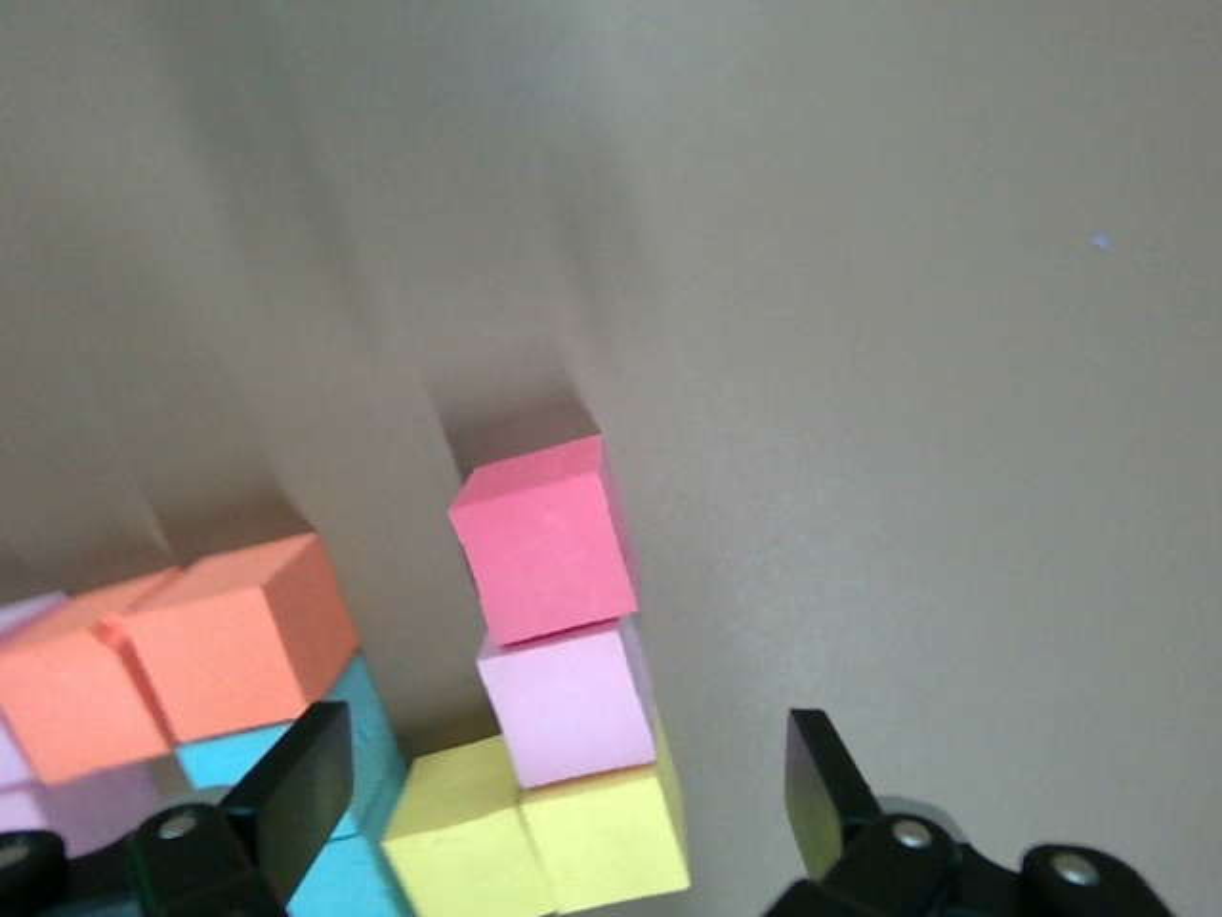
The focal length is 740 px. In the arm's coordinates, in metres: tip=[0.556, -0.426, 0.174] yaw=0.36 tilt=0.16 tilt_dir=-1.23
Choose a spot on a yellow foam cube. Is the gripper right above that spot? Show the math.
Yellow foam cube: at (455, 841)
Where the gripper would land: (590, 552)
Error right in the image ≈ -0.062 m
Error up in the image ≈ -0.131 m
Image right, in the arm's axes = (cos(yaw), sin(yaw)) = (cos(0.36), sin(0.36)) = (0.936, 0.352)
Image up, in the arm's axes = (-sin(yaw), cos(yaw)) = (-0.352, 0.936)
Move = error right × image right + error up × image up = -0.062 × (0.936, 0.352) + (-0.131) × (-0.352, 0.936) = (-0.012, -0.144) m
New position = tip + move = (0.556, -0.426) + (-0.012, -0.144) = (0.544, -0.570) m
Length of the move = √((-0.012)² + (-0.144)²) = 0.144 m
Lined up (within 0.02 m)? 0.144 ≥ 0.02, so no
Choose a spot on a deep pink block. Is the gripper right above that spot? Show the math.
Deep pink block: at (541, 526)
Where the gripper would land: (590, 552)
Error right in the image ≈ -0.017 m
Error up in the image ≈ 0.011 m
Image right, in the arm's axes = (cos(yaw), sin(yaw)) = (cos(0.36), sin(0.36)) = (0.936, 0.352)
Image up, in the arm's axes = (-sin(yaw), cos(yaw)) = (-0.352, 0.936)
Move = error right × image right + error up × image up = -0.017 × (0.936, 0.352) + 0.011 × (-0.352, 0.936) = (-0.020, 0.004) m
New position = tip + move = (0.556, -0.426) + (-0.020, 0.004) = (0.536, -0.422) m
Length of the move = √((-0.020)² + 0.004²) = 0.02040 m
Lined up (within 0.02 m)? 0.02040 ≥ 0.02, so no
